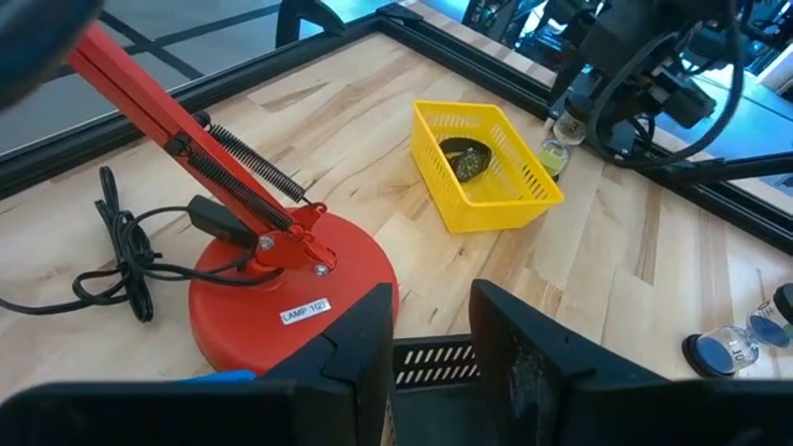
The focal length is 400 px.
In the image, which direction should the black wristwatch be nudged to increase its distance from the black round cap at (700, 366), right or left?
Left

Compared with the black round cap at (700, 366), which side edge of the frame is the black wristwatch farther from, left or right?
Right

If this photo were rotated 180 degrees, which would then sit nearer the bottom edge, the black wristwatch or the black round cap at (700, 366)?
The black wristwatch

